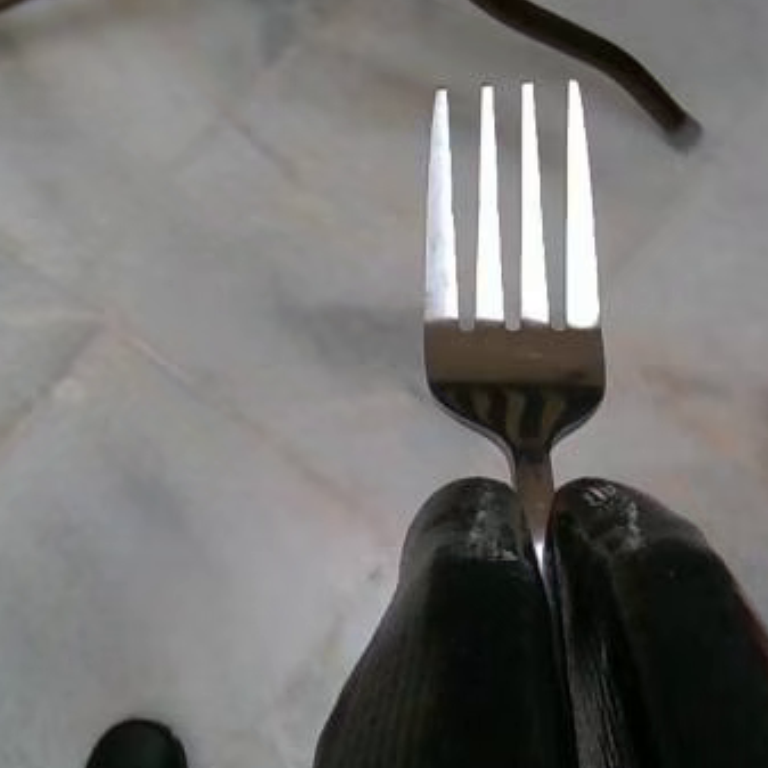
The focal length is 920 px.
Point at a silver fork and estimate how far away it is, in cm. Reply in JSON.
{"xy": [520, 381], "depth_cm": 11.4}
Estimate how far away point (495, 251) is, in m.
0.123
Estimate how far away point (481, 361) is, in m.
0.117
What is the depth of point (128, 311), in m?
0.697
